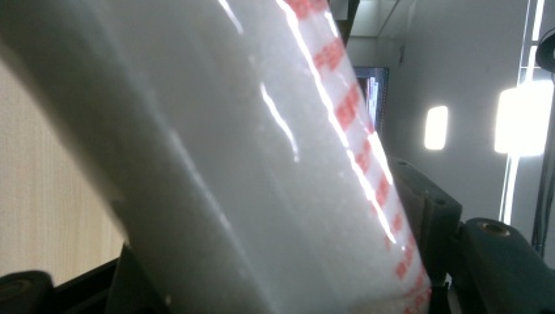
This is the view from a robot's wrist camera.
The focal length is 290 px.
<question>What's the distance from my viewpoint to the surface at (498, 255)?
a: 137 mm
b: 67 mm
c: 283 mm</question>
<answer>b</answer>
